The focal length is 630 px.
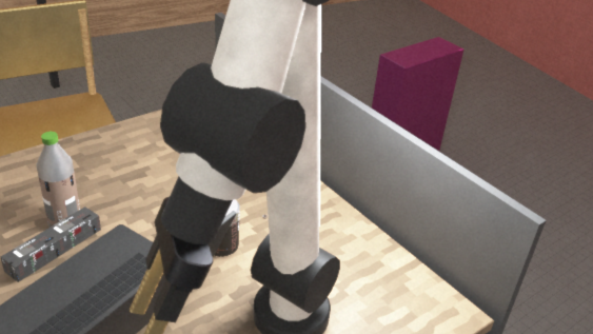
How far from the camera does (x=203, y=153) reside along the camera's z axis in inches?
26.05

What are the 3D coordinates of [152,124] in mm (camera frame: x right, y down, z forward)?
(-389, -114, 1697)

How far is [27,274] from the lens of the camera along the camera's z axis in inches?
48.17

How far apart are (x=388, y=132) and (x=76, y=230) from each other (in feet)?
2.203

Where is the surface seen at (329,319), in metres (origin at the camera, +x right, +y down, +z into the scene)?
(0.061, 0.285, 1.185)

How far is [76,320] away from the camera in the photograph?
1132 mm

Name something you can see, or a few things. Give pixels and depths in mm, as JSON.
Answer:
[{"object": "bottle", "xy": [57, 180], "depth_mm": 1259}, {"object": "box", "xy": [51, 243], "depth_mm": 1245}, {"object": "laptop", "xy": [73, 303], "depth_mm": 1164}]

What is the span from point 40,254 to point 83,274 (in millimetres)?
95

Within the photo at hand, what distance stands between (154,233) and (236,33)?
77.6cm

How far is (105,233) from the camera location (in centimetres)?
134.1

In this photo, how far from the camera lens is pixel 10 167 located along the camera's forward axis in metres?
1.503

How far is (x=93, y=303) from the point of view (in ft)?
3.826

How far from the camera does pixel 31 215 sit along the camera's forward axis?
1.369 metres

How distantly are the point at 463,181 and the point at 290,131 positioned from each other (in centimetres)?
60.4

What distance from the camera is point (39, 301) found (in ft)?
3.813
